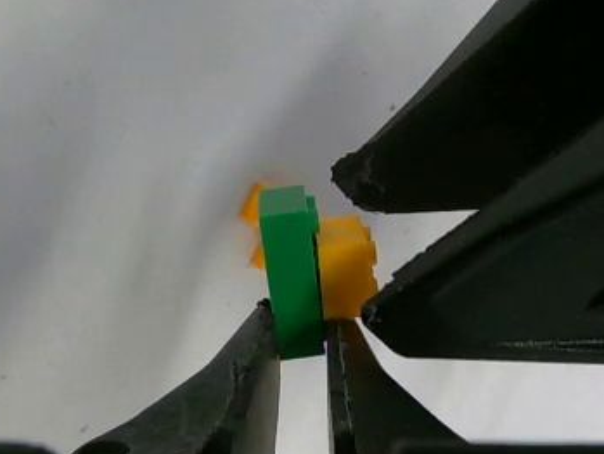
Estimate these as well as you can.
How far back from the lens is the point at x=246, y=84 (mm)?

The point at x=246, y=84 is at a depth of 254 mm.

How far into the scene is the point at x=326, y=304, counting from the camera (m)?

From the viewpoint of this photo, the point at x=326, y=304 is 0.133 m away.

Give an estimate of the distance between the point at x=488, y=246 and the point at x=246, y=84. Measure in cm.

Taking depth into account, the point at x=488, y=246 and the point at x=246, y=84 are 17.1 cm apart.

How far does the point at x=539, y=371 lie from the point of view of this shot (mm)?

The point at x=539, y=371 appears at a camera distance of 443 mm.

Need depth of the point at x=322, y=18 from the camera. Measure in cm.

The point at x=322, y=18 sits 26.2 cm from the camera.

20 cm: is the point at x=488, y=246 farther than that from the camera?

no

